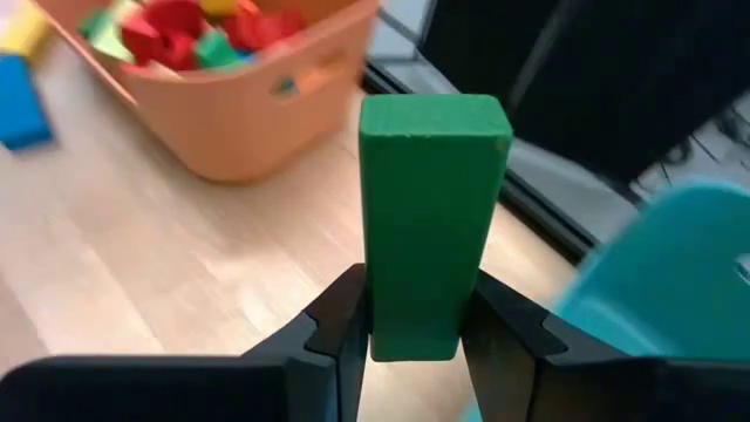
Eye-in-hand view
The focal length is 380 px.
Camera-to-orange bin at pixel <232, 124> range, in centimetres? Round it.
roughly 22 cm
Which has the lower depth value, the blue block at pixel <25, 127> or the yellow block at pixel <21, 40>?
the blue block
Tell me if the green block at pixel <436, 138> would slide into a 5.8 cm opening without touching the sides.
yes
what is distance of the green block at pixel <436, 138> to the camera
In centimetres, please. Round it.
roughly 6 cm
